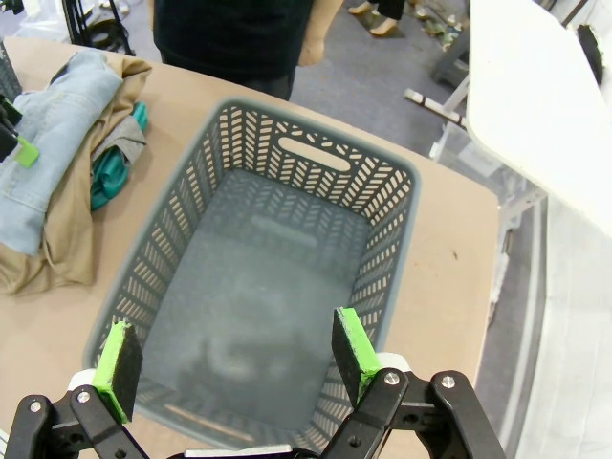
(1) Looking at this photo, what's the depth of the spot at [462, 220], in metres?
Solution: I'd say 0.474 m.
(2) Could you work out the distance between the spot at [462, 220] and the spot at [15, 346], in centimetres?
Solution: They're about 63.2 cm apart.
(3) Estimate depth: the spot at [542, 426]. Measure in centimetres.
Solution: 104.7 cm, roughly.
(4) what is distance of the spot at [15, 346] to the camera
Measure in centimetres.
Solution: Somewhere near 30.6 cm.
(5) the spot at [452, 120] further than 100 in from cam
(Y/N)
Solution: N
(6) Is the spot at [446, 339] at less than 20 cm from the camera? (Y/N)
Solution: N
